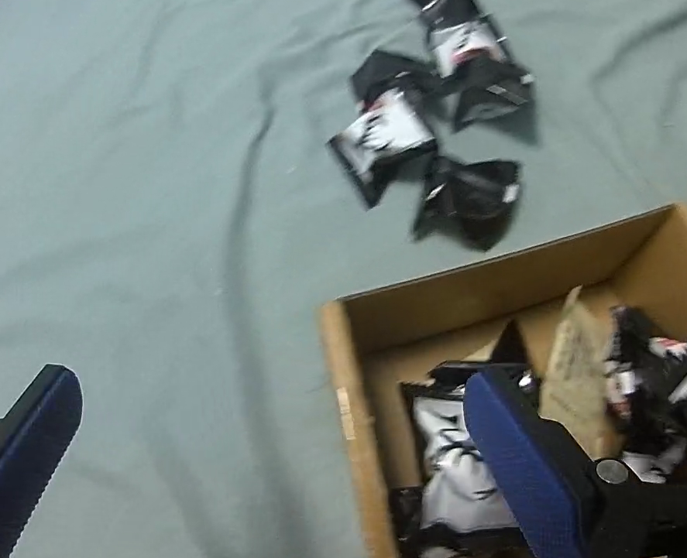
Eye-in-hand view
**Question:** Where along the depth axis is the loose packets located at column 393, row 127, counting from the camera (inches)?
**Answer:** It's about 10.9 inches away.

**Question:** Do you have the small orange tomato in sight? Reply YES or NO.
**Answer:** NO

